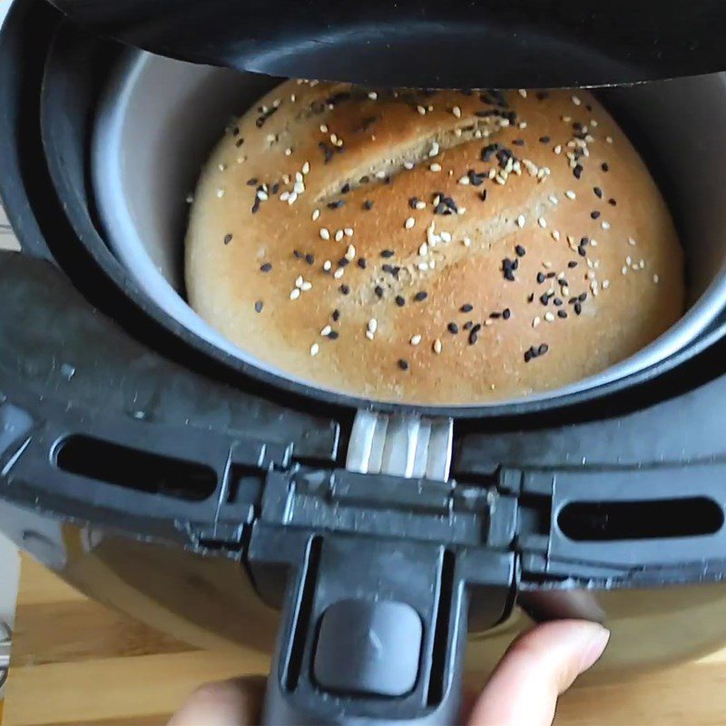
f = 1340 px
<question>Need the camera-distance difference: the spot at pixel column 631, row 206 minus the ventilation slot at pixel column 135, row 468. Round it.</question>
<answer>11 centimeters</answer>
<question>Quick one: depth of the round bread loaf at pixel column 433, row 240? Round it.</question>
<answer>48 centimeters</answer>
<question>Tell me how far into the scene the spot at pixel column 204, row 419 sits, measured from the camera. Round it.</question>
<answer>39 centimeters</answer>
